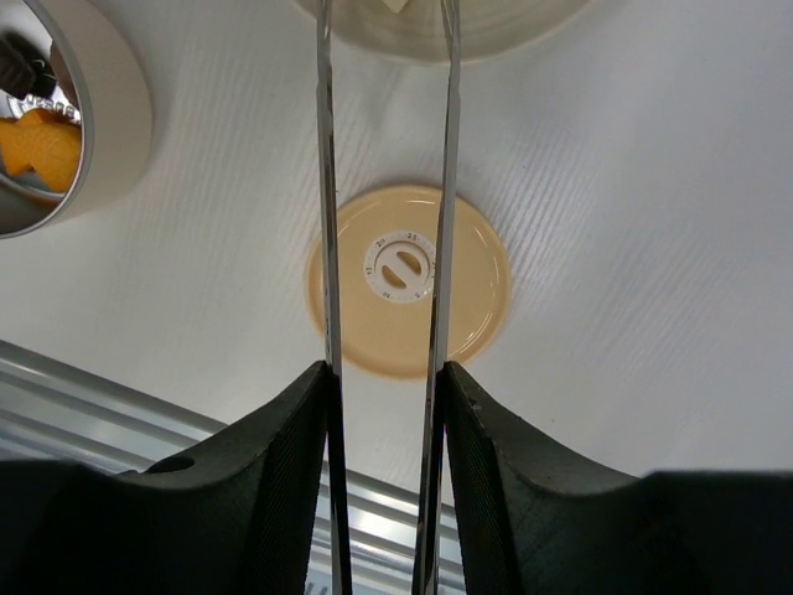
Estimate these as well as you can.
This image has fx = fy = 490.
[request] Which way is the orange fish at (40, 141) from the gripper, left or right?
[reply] Left
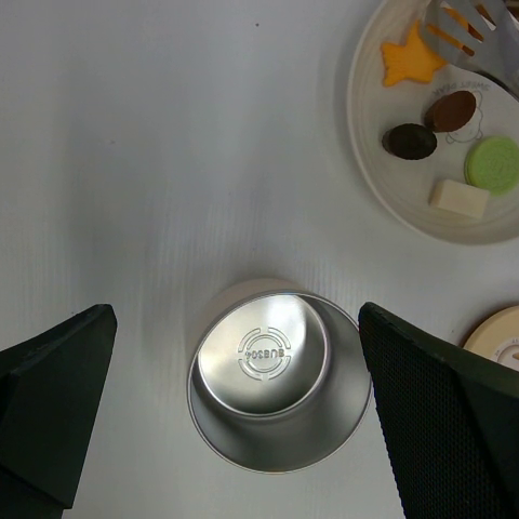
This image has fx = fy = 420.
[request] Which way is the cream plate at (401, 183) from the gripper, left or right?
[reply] Right
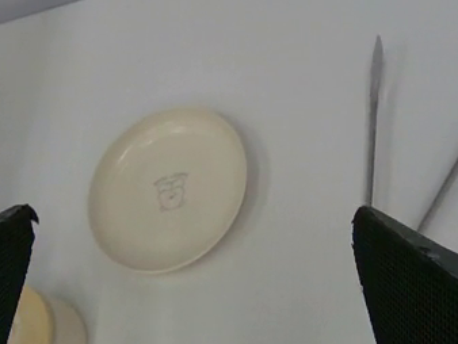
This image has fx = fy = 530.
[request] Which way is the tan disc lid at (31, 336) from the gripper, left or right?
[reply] Left
